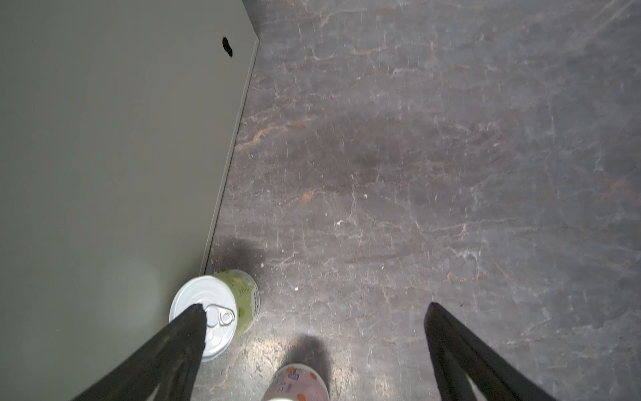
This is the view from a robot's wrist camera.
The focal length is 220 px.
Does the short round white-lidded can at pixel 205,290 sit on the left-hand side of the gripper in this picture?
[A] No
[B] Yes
[B] Yes

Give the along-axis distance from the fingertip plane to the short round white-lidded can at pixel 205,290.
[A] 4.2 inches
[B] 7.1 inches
[A] 4.2 inches

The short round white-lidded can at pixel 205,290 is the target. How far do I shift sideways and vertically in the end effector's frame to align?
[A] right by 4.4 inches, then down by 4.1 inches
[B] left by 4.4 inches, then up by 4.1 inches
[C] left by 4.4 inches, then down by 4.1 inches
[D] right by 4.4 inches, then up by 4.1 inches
[C] left by 4.4 inches, then down by 4.1 inches

